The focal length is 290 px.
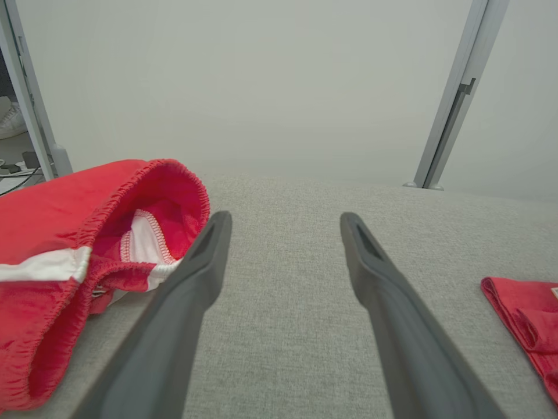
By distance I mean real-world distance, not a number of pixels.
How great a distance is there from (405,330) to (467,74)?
2.342 ft

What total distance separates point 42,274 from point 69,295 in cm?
2.7

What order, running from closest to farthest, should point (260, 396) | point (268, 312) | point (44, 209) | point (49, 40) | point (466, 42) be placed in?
point (260, 396) < point (268, 312) < point (44, 209) < point (466, 42) < point (49, 40)

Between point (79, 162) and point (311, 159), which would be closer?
point (311, 159)

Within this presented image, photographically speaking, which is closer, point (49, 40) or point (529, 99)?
point (529, 99)

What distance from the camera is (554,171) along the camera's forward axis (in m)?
0.654

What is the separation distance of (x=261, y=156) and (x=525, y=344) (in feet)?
2.093

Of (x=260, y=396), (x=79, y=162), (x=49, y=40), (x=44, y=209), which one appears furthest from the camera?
(x=79, y=162)

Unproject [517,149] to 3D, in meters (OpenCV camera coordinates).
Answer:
(0.573, -0.144, 0.641)

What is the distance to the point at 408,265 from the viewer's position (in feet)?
0.872

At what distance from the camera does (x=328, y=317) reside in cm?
21.9

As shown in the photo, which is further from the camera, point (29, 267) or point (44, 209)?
point (44, 209)

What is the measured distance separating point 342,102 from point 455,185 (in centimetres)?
37.3

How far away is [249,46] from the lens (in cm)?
60.7

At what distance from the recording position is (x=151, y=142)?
30.07 inches

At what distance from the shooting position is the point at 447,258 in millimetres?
277

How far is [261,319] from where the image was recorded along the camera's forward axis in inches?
8.52

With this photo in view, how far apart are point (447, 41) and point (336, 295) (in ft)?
1.968

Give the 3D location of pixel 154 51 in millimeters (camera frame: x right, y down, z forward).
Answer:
(-278, -354, 637)

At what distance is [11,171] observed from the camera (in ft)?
3.846

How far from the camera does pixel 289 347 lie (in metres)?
0.200

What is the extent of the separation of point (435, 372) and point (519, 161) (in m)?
0.836

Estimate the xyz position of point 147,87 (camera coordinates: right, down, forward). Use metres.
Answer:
(-0.314, -0.291, 0.685)
